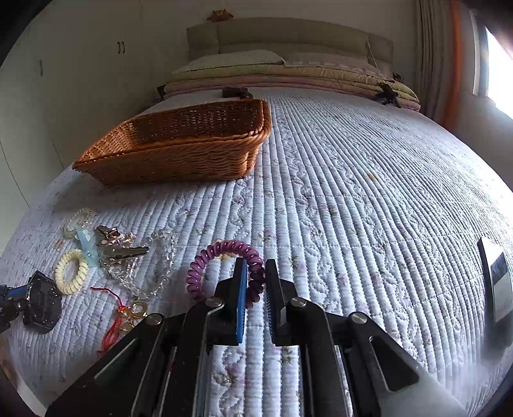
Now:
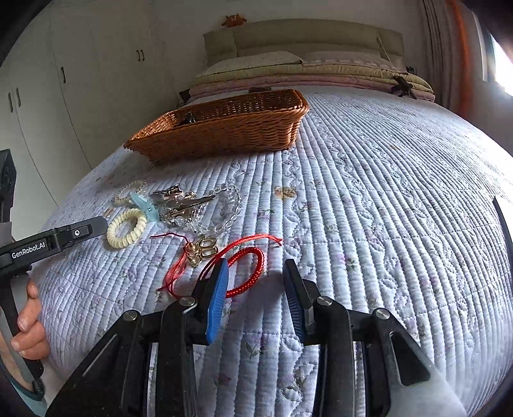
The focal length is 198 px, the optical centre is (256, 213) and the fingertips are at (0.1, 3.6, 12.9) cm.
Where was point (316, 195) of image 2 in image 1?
[262, 257]
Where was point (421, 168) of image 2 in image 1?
[401, 207]
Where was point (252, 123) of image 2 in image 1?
[198, 153]
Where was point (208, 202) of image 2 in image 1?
[142, 255]
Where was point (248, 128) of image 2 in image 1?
[194, 157]
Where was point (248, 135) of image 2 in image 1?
[194, 164]
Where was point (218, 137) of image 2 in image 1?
[162, 166]
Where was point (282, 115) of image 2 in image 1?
[233, 145]
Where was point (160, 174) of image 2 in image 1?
[108, 201]
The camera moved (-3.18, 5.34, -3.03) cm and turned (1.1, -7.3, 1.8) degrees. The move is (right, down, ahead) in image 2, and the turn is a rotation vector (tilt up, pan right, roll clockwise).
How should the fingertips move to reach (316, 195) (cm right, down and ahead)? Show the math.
Same point in image 1: (262, 257)
Lens distortion: small
Without the rotation = (262, 257) rotated by (-1.1, 7.3, -1.8) degrees = (289, 261)
Parallax in y = 261 - 195 = 66 px
Pixels from centre = 261 - 213 = 48 px
Depth = (focal length * move down - pixels from centre * move ahead) / parallax = (198 * 5.34 - 48 * (-3.03)) / 66 = (1057.32 - (-145.44)) / 66 = 1202.76 / 66 = 18.2 cm
Right of the camera: about 5.8 cm
Down from the camera: about -1.7 cm
Offset = (right, down, depth) - fingertips = (5.8, -1.7, 18.2) - (0.1, 3.6, 12.9) = (5.7, -5.3, 5.3) cm
Would closing now pinch that exact spot? no
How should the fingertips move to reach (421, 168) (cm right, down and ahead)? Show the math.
Same point in image 1: (401, 207)
Lens distortion: too large to triangulate
Depth: about 19.7 cm
Right of the camera: about 22.9 cm
Down from the camera: about -6.3 cm
Offset = (right, down, depth) - fingertips = (22.9, -6.3, 19.7) - (0.1, 3.6, 12.9) = (22.8, -9.9, 6.8) cm
Would closing now pinch that exact spot? no
